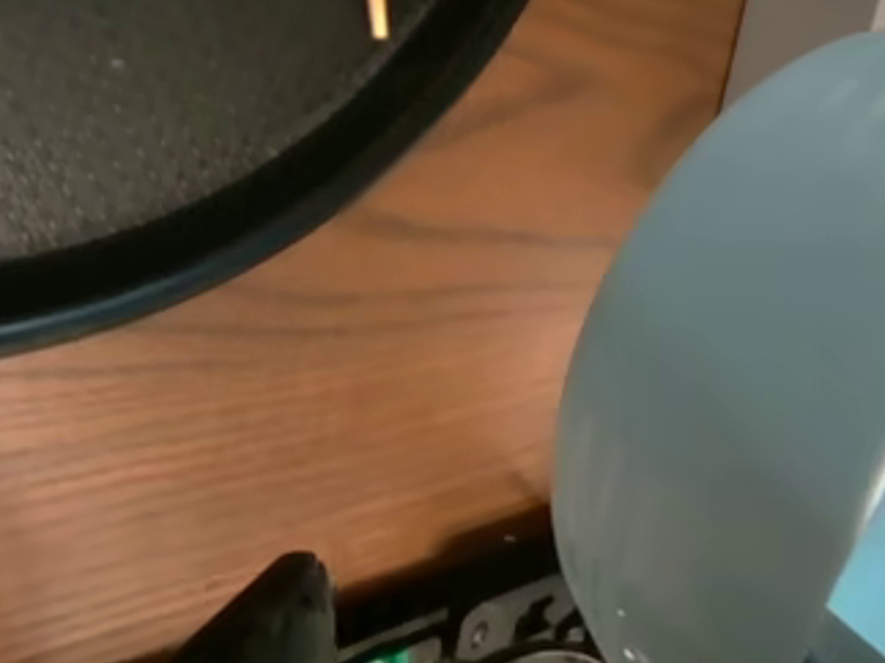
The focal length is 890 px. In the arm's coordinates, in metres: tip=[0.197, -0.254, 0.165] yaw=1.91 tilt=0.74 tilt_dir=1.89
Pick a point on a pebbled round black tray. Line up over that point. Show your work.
Pebbled round black tray: at (23, 89)
Where the gripper would land: (24, 175)
Offset right in the picture ≈ 0.004 m
Offset up in the picture ≈ 0.020 m
Picture right, in the arm's axes = (cos(yaw), sin(yaw)) = (cos(1.91), sin(1.91)) = (-0.333, 0.943)
Picture up, in the arm's axes = (-sin(yaw), cos(yaw)) = (-0.943, -0.333)
Move = offset right * picture right + offset up * picture up = 0.004 * (-0.333, 0.943) + 0.020 * (-0.943, -0.333) = (-0.020, -0.003) m
Goal = tip + move = (0.197, -0.254) + (-0.020, -0.003) = (0.177, -0.257) m
Distance to move = sqrt((-0.020)^2 + (-0.003)^2) = 0.02022 m
Lined up before moving (within 0.02 m)? 0.02022 >= 0.02, so no
